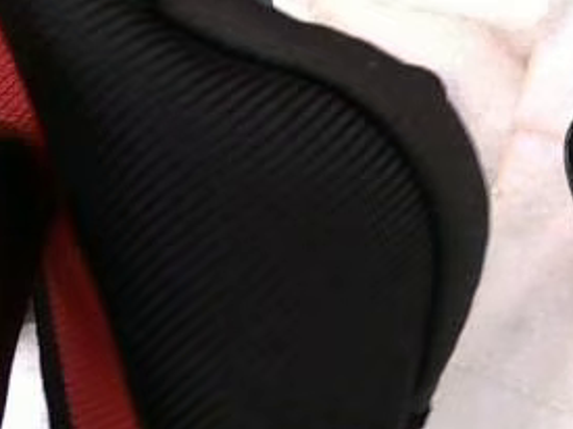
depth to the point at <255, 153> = 7.6 centimeters
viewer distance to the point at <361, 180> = 7.9 centimeters
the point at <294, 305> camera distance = 7.8 centimeters
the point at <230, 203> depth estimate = 7.6 centimeters
